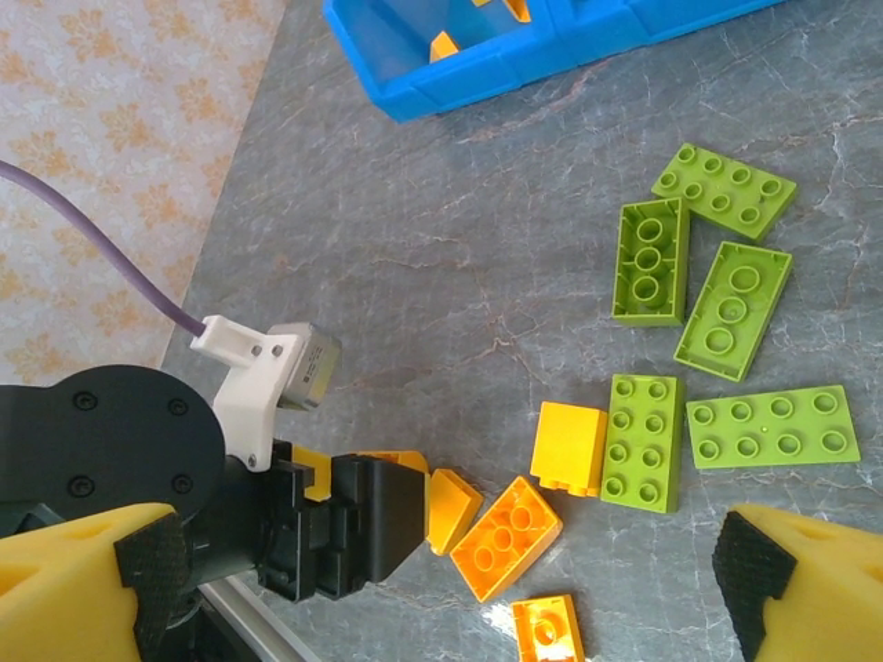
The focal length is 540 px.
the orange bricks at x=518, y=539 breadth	3.5 cm.
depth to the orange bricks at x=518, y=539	28.5 cm.
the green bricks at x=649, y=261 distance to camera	28.7 cm.
